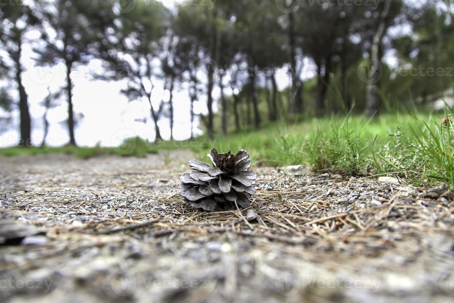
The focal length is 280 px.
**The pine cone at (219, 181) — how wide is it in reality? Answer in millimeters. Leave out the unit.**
70

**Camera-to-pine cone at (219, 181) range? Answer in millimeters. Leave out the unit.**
251

